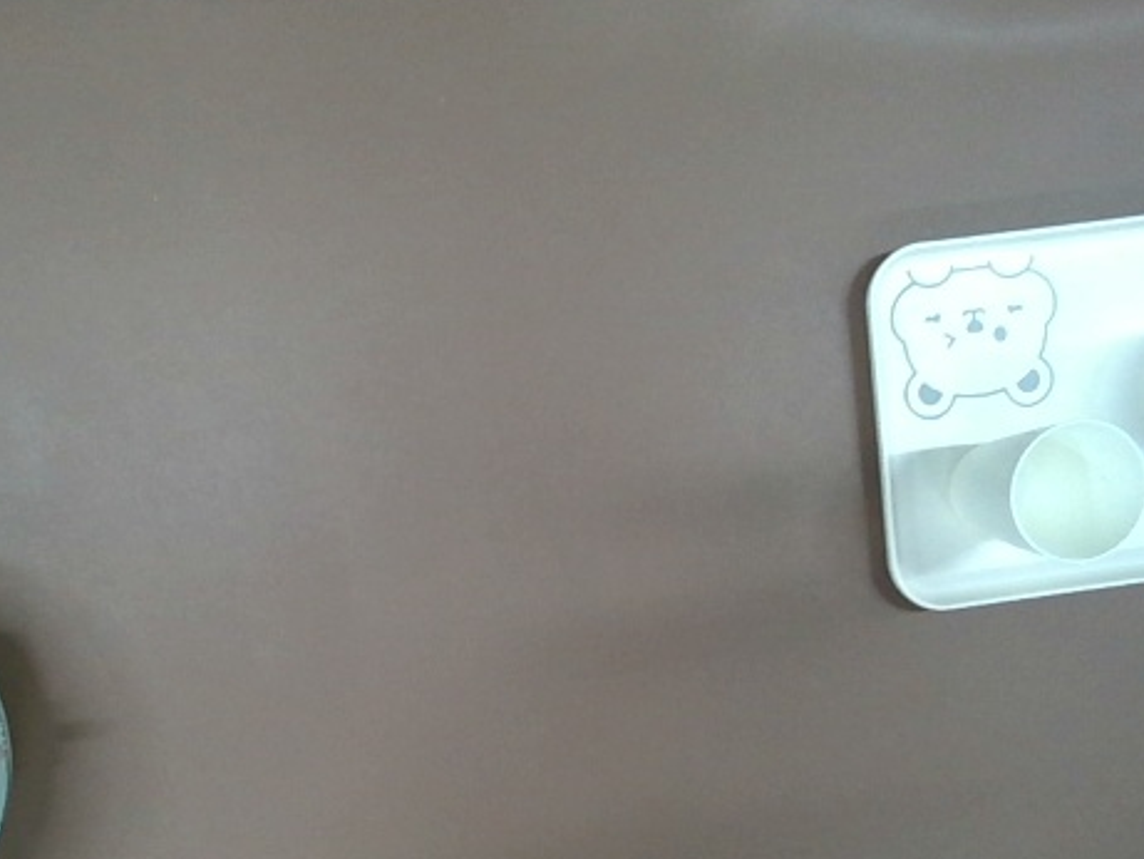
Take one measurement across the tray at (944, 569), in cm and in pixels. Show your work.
True span ≈ 22.6 cm
Edge pixels: (1052, 225), (1097, 590)
Span in pixels = √((1097 - 1052)² + (590 - 225)²) = 368 px
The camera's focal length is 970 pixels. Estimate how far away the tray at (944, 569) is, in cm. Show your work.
Distance = focal length × true span / span in pixels = 970 × 22.6 / 368 = 59.6 cm
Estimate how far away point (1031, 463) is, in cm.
51.1
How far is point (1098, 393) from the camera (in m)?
0.59
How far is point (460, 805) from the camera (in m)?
0.60
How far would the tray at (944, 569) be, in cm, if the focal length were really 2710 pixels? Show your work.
Distance = focal length × true span / span in pixels = 2710 × 22.6 / 368 = 166.4 cm
